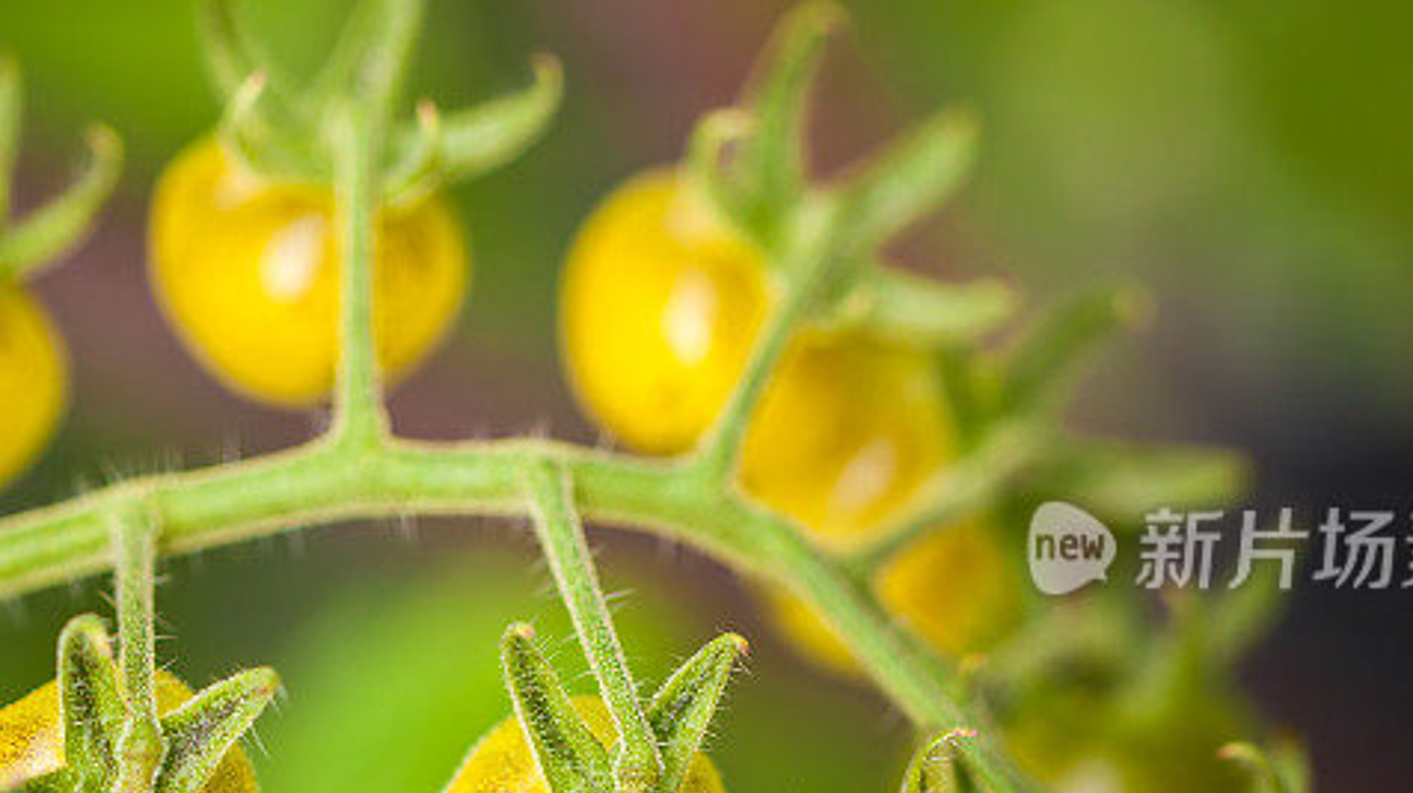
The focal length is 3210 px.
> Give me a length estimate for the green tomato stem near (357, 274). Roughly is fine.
14 millimeters.
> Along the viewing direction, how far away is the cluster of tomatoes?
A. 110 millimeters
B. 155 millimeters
B
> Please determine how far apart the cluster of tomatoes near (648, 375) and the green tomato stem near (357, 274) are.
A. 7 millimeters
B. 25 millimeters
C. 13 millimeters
B
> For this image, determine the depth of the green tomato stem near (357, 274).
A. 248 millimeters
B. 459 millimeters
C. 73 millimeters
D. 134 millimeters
D
